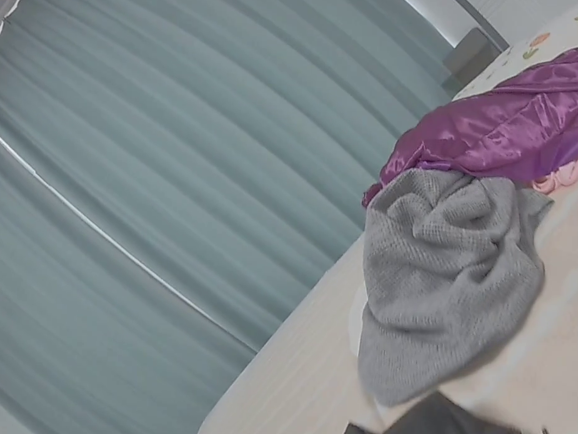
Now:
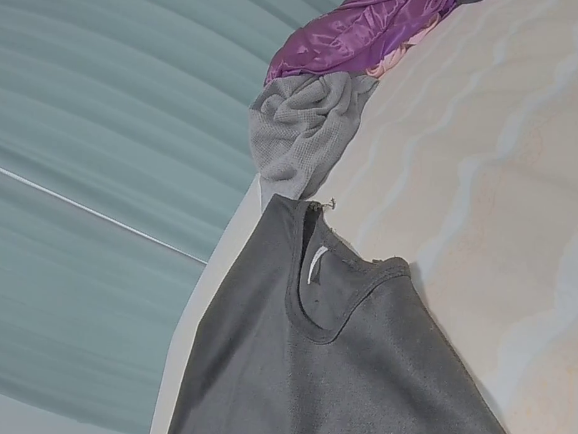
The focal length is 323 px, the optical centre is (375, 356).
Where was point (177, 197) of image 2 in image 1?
[237, 277]
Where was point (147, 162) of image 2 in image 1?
[213, 234]
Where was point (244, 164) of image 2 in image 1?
[313, 256]
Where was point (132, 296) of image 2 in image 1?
[171, 366]
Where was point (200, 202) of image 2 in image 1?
[260, 287]
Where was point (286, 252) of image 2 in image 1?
out of view
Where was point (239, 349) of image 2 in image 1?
out of view
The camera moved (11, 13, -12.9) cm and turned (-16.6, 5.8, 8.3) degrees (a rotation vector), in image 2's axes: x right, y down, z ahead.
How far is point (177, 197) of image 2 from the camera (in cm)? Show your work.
In image 1: (237, 277)
Lens distortion: too large to triangulate
Depth ~ 131.8 cm
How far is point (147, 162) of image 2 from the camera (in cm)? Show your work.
In image 1: (213, 234)
Lens distortion: too large to triangulate
Depth ~ 115.6 cm
